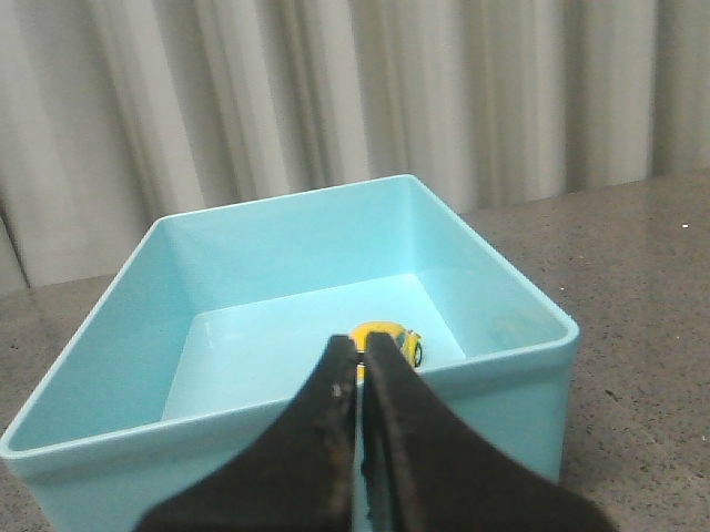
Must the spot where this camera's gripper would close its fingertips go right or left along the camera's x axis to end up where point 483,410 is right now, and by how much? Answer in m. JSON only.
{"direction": "right", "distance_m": 0.055}

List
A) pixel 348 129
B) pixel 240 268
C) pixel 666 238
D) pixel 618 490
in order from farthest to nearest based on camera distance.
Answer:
pixel 348 129
pixel 666 238
pixel 240 268
pixel 618 490

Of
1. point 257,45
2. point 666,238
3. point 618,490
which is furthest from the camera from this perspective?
point 257,45

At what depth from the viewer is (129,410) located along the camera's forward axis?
33.7 centimetres

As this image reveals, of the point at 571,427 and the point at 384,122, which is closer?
the point at 571,427

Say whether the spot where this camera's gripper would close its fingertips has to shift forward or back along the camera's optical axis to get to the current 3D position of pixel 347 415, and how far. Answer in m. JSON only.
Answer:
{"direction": "back", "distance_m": 0.037}

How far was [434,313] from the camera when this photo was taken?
468mm

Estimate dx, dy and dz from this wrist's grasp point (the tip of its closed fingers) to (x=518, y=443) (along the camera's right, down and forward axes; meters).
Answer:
(0.074, 0.057, 0.132)

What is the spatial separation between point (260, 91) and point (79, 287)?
1.034ft

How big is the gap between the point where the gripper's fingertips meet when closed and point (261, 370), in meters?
0.324

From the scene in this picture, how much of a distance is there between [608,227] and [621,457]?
0.359 metres

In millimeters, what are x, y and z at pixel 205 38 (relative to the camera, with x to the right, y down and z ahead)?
(-174, -238, 637)

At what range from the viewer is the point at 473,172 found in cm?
70.2

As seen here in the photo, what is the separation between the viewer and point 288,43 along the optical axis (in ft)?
2.105

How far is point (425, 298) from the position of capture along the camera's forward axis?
0.494 m

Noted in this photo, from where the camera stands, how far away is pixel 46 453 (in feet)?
0.700

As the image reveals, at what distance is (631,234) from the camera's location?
0.583 meters

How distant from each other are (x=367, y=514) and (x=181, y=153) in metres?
0.505

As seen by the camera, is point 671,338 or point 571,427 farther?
point 671,338

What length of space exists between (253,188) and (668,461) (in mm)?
533

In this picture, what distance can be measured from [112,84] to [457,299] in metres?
0.475

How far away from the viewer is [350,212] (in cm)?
51.3

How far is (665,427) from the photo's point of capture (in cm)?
32.0

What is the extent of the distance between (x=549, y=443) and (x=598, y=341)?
183 mm

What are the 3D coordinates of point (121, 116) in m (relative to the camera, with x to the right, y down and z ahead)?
(-0.273, -0.148, 0.641)

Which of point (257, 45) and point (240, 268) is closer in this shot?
point (240, 268)

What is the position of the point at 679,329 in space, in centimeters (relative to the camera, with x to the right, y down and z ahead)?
(24.0, 6.4, 40.9)
